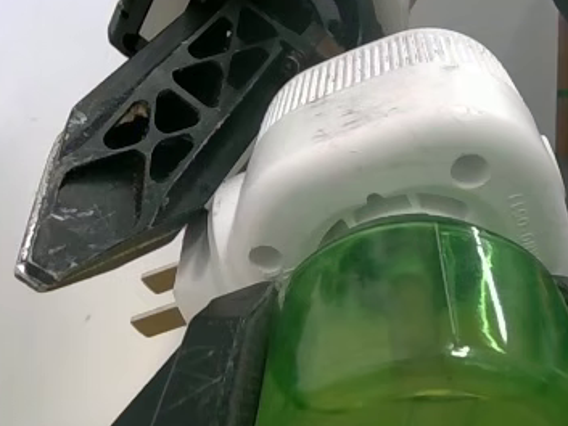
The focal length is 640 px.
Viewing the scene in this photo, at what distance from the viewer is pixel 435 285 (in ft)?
0.245

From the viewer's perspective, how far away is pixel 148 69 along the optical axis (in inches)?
4.74

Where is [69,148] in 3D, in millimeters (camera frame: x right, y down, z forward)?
(-34, -10, 106)

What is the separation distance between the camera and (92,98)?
0.117 m

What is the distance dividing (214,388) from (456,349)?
26mm

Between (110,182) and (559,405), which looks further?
(110,182)

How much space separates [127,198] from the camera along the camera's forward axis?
10.4cm

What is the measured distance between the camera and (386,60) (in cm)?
10.4

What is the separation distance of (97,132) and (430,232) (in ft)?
0.190

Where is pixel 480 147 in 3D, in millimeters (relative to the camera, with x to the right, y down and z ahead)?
(28, -9, 88)

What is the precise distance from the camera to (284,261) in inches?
3.96

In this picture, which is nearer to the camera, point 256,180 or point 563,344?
point 563,344

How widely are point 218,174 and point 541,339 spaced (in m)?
0.063

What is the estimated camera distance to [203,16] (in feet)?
0.431

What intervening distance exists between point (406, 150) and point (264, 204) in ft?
0.077

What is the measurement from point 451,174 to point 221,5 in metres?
0.065

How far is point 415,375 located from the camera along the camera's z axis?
0.067 metres

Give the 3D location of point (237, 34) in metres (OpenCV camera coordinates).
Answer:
(-0.009, -0.035, 0.130)

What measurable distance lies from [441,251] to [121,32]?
9.7 centimetres

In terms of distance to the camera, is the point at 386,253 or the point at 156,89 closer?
the point at 386,253

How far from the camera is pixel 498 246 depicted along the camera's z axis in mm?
79
